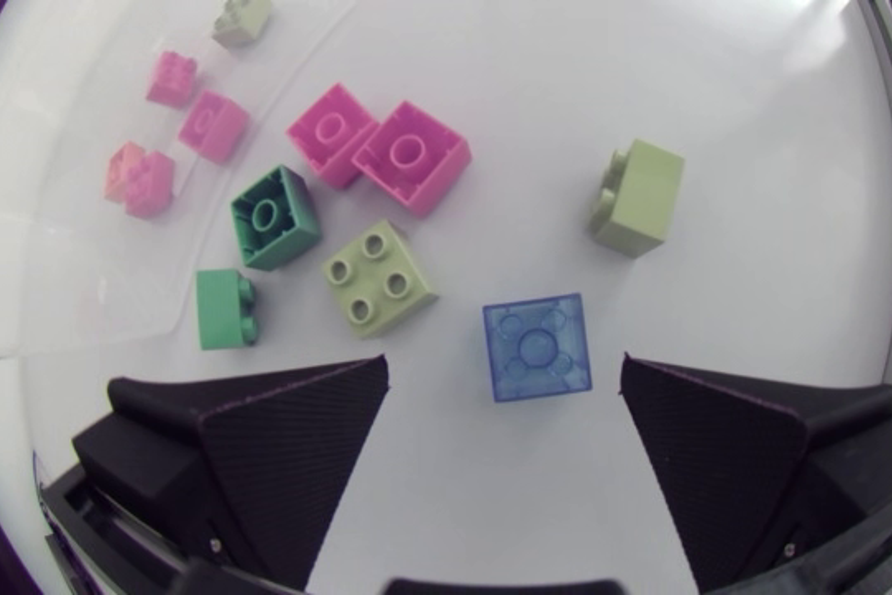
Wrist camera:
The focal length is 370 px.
Which way would a fan aimed from the pink brick near column 337, row 124 at the blue brick near column 536, row 329 push the air, left or right as seen by the camera?
Options: left | right
Answer: right
If this photo were turned upside down, would the blue brick near column 536, row 329 show up to the right or left of the pink brick near column 337, row 124?
Options: left | right
Answer: left
If the gripper ignored the item closer to the image's bottom edge, which of the pink brick near column 337, row 124 or the blue brick near column 536, row 329 would it pick?
Options: the blue brick | the pink brick
Answer: the pink brick
